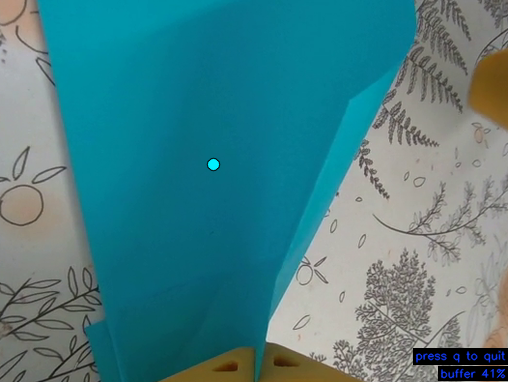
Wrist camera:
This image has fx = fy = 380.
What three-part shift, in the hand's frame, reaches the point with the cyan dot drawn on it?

It needs 11 millimetres to the left, 42 millimetres up and 27 millimetres forward.

